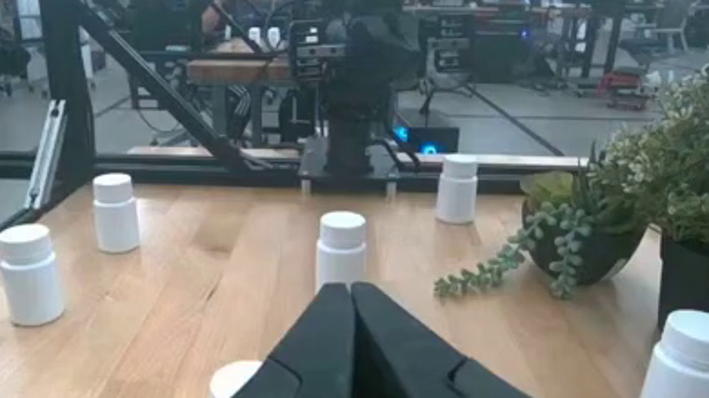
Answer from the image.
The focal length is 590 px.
If the gripper's lateral error is its position minus the cap at [700, 337]'s, with leftward positive in the camera view, is that error negative or positive?
=> positive
Compared with the spot now at the image centre, does the white bottle at [693, 373] slip out of the picture earlier or later when the camera turns right?
=> later
For the shortest reach from an image edge to the white bottle at [693, 373], should the arm enter from the left or right edge?
=> right
